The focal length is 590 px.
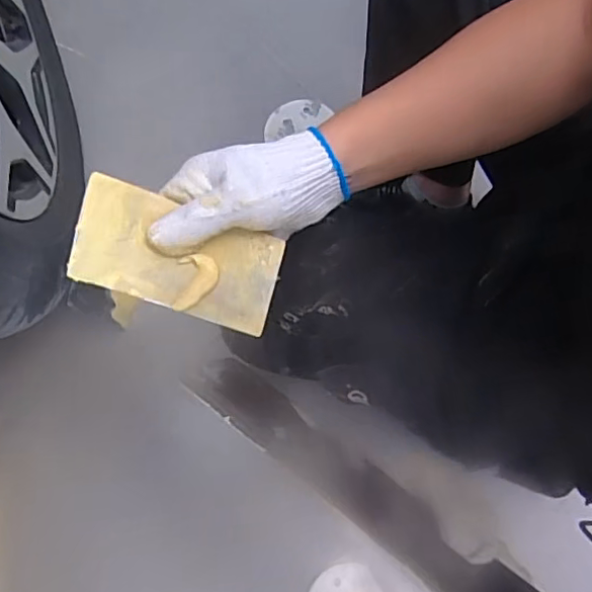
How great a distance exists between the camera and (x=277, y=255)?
1.357 feet

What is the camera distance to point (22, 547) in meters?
0.705

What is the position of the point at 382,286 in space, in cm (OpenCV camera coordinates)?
(8.3, -1.0, 56.9)

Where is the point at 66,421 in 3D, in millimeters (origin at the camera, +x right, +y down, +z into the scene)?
(-274, 149, 718)

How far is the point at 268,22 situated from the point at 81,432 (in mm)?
845

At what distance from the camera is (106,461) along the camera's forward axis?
0.759 m

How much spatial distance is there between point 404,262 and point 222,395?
25.1 centimetres

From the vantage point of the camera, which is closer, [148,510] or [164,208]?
[164,208]

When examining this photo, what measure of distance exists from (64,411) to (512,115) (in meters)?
0.585

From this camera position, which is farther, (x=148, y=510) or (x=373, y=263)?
(x=148, y=510)

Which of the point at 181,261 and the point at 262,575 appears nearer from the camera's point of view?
the point at 181,261

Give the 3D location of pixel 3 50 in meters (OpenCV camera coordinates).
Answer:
(-0.362, -0.305, 0.715)

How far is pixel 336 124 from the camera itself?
0.413 metres

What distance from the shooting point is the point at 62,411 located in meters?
0.710

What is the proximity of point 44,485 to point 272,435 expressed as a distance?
1.509 feet

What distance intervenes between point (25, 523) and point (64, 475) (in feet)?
0.209

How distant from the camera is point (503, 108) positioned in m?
0.416

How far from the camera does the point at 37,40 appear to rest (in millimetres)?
845

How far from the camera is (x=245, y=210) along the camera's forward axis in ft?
1.262

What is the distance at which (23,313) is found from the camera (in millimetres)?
584

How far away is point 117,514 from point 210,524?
127 mm

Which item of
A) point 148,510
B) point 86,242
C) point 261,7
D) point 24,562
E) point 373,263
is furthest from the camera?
point 261,7

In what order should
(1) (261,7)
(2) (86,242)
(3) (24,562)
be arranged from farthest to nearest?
(1) (261,7), (3) (24,562), (2) (86,242)
